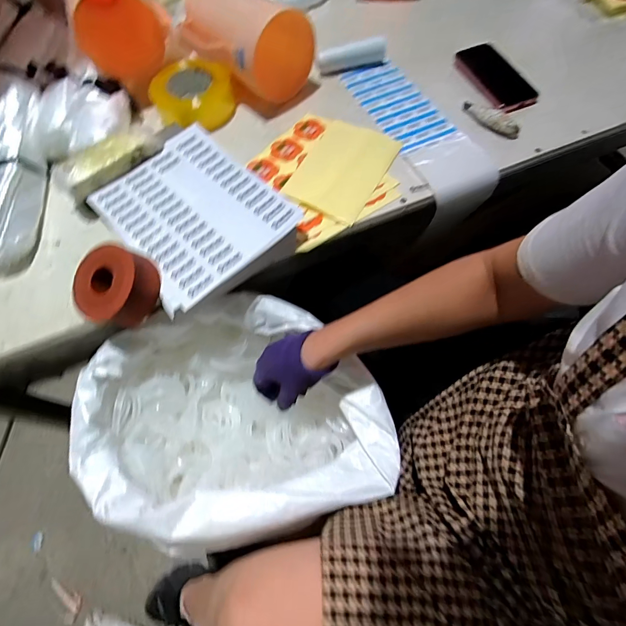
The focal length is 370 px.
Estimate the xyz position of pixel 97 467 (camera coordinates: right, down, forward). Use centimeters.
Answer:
(-26.3, 18.8, 45.0)

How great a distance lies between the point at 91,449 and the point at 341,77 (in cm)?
73.9

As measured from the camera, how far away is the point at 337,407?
54.1 centimetres

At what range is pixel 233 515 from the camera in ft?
1.429

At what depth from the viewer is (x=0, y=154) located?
564 millimetres

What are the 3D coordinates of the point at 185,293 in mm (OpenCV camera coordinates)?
(-162, -24, 470)

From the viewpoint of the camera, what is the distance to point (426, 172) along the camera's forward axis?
0.573 meters

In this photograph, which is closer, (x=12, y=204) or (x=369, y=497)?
(x=369, y=497)

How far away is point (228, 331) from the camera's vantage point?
56.4 cm

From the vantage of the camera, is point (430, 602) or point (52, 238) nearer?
point (430, 602)

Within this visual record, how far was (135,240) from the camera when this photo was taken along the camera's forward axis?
51.2 cm

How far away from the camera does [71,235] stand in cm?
57.0

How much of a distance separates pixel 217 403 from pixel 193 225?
0.278 metres

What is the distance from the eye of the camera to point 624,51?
701mm

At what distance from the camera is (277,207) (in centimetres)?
51.7

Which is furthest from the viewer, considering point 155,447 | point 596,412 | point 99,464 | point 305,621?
point 155,447

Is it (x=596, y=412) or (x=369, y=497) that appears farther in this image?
(x=369, y=497)

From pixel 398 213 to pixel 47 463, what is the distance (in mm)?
1109

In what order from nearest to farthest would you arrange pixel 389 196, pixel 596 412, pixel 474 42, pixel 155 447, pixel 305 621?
1. pixel 596 412
2. pixel 305 621
3. pixel 155 447
4. pixel 389 196
5. pixel 474 42

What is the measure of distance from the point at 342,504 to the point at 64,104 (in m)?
0.770

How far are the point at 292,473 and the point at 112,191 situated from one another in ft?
1.619

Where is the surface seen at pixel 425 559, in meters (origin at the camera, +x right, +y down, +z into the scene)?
(0.115, 0.252, 0.377)

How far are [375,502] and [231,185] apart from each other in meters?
0.477
